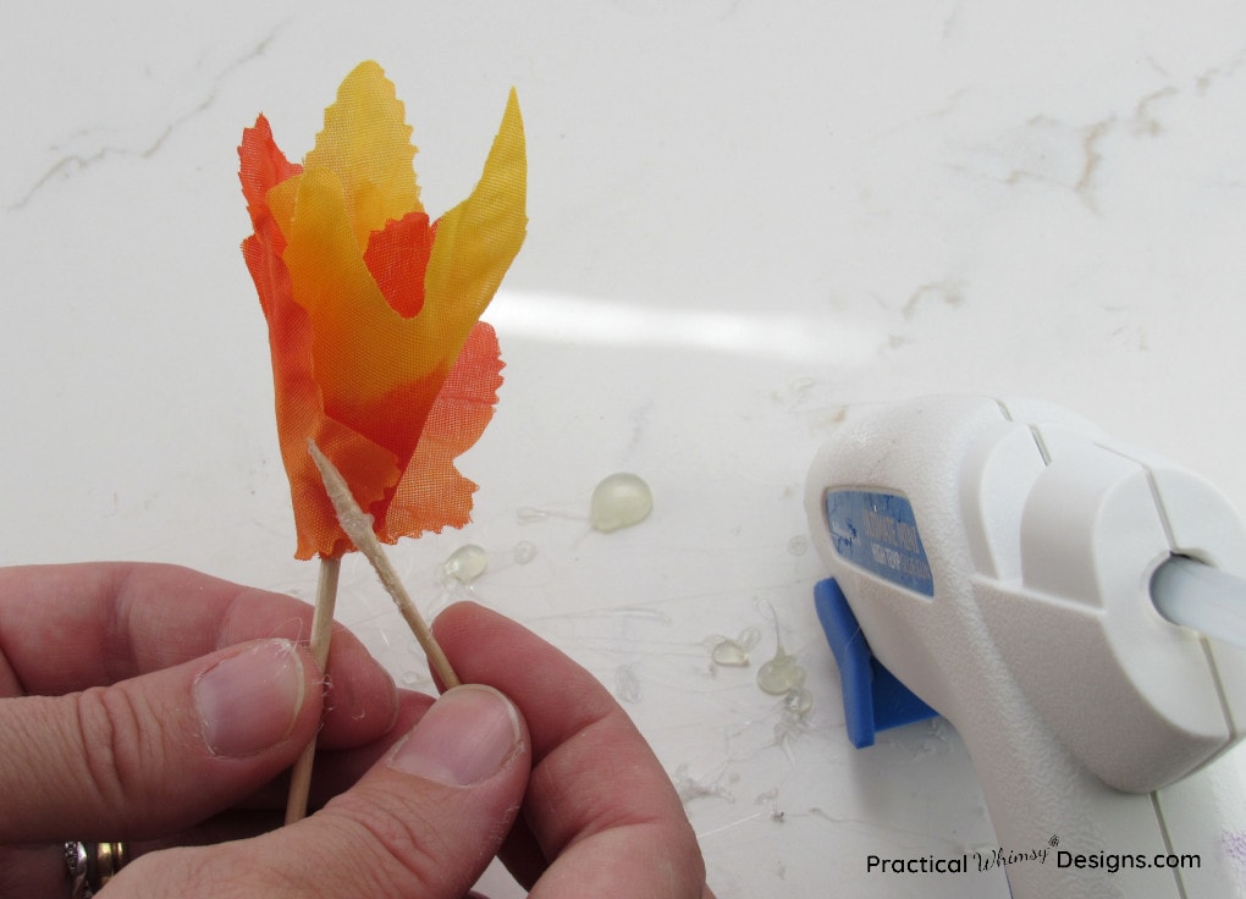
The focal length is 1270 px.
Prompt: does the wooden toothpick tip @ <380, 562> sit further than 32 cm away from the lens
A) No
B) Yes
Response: A

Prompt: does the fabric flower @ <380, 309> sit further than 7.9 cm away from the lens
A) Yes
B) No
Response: A

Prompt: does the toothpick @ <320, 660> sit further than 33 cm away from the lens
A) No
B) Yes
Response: A

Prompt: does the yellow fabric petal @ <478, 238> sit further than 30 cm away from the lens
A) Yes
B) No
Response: B

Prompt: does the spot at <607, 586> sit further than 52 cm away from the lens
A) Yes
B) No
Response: B

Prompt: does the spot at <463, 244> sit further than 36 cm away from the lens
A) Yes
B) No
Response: B

